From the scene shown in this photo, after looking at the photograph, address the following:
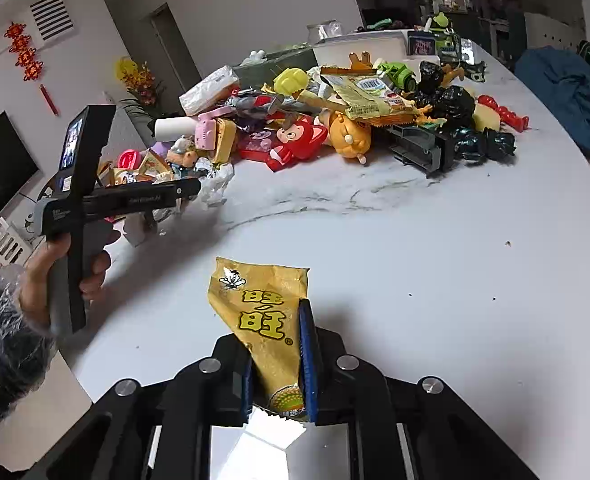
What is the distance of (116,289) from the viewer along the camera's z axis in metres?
0.26

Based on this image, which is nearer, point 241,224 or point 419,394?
point 419,394

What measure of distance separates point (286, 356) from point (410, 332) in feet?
0.33

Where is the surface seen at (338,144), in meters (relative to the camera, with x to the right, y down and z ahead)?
(0.047, -0.102, 0.281)

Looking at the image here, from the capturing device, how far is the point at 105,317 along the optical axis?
9.05 inches

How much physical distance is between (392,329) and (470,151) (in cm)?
20.9

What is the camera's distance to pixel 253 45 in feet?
9.08

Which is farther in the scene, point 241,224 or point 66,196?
point 241,224

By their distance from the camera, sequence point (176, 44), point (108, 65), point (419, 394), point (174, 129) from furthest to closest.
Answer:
point (176, 44) > point (108, 65) > point (174, 129) > point (419, 394)

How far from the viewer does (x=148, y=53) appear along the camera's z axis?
2623mm

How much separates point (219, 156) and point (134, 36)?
3.73m

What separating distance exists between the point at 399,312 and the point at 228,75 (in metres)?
0.40

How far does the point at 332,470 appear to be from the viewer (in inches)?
4.22

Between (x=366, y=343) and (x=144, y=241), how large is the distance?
28.0cm

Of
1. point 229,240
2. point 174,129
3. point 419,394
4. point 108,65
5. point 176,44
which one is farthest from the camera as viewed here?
point 176,44

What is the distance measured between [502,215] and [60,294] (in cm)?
39.8

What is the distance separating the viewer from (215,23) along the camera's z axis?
2569 millimetres

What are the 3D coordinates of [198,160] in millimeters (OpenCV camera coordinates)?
(-137, -115, 367)

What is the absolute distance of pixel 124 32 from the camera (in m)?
2.21

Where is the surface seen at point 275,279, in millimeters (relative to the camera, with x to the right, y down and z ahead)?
(-9, 19, 133)

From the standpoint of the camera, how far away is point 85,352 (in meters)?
0.20

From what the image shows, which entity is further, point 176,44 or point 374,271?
point 176,44

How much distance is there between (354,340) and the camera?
16.0 cm
